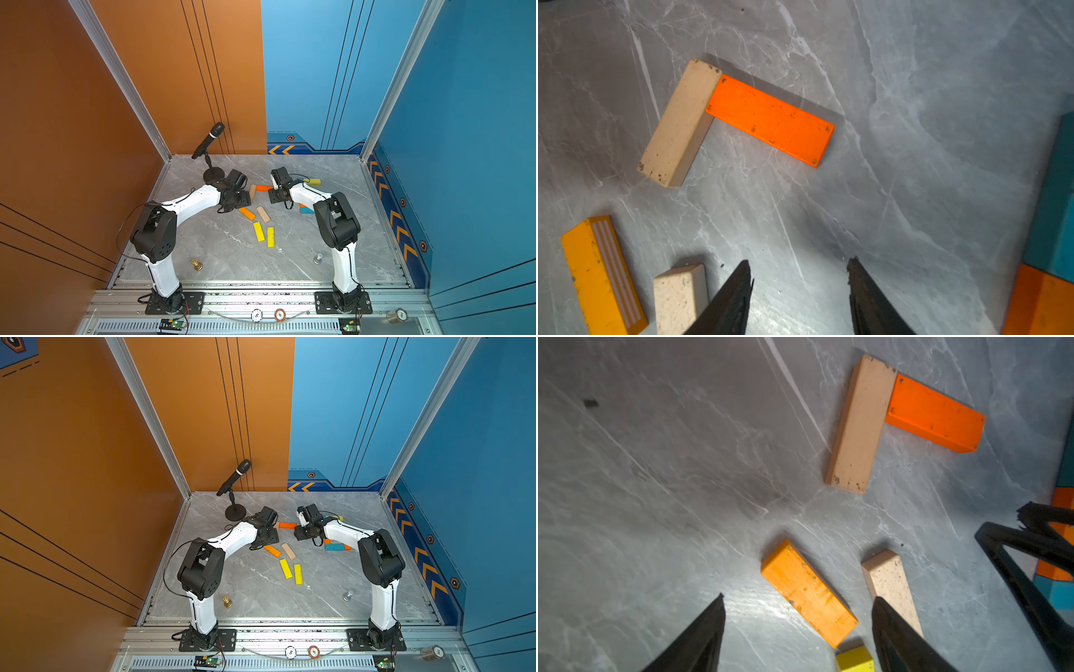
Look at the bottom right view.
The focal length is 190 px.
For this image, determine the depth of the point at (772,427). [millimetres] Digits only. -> 137
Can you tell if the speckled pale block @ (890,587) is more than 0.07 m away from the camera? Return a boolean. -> True
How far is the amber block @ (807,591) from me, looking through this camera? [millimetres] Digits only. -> 140
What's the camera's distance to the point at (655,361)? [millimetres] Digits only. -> 119
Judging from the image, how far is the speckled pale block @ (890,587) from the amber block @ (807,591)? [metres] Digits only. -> 0.069
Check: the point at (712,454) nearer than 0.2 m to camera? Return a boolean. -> True
